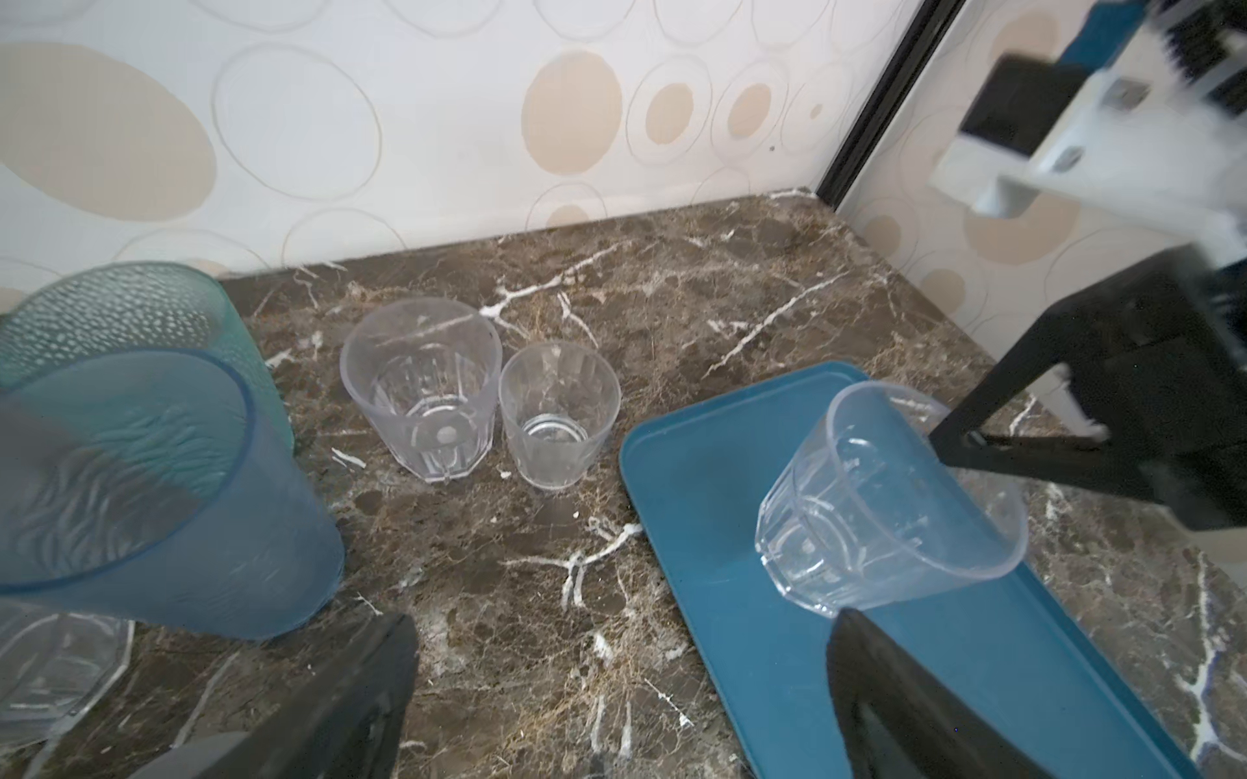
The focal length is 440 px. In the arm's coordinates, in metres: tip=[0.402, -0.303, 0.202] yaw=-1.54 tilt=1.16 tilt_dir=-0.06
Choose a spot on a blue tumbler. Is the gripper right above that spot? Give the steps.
Blue tumbler: at (132, 463)
Going straight down, the gripper lands at: (548, 712)
Offset right in the image ≈ -0.193 m
Offset up in the image ≈ 0.074 m
Image right, in the arm's axes = (cos(yaw), sin(yaw)) = (cos(-1.54), sin(-1.54)) = (0.031, -1.000)
Image up, in the arm's axes = (-sin(yaw), cos(yaw)) = (1.000, 0.031)
Move = offset right × image right + offset up × image up = -0.193 × (0.031, -1.000) + 0.074 × (1.000, 0.031) = (0.068, 0.195) m
Target = tip + move = (0.402, -0.303) + (0.068, 0.195) = (0.470, -0.108) m
Distance to move = √(0.068² + 0.195²) = 0.207 m
Lined up (within 0.02 m)? 0.207 ≥ 0.02, so no
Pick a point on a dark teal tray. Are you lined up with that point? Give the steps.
Dark teal tray: at (994, 637)
Going straight down, the gripper lands at: (548, 712)
Offset right in the image ≈ 0.304 m
Offset up in the image ≈ 0.043 m
Image right, in the arm's axes = (cos(yaw), sin(yaw)) = (cos(-1.54), sin(-1.54)) = (0.031, -1.000)
Image up, in the arm's axes = (-sin(yaw), cos(yaw)) = (1.000, 0.031)
Move = offset right × image right + offset up × image up = 0.304 × (0.031, -1.000) + 0.043 × (1.000, 0.031) = (0.052, -0.303) m
Target = tip + move = (0.402, -0.303) + (0.052, -0.303) = (0.454, -0.606) m
Distance to move = √(0.052² + (-0.303)²) = 0.307 m
Lined up (within 0.02 m)? 0.307 ≥ 0.02, so no
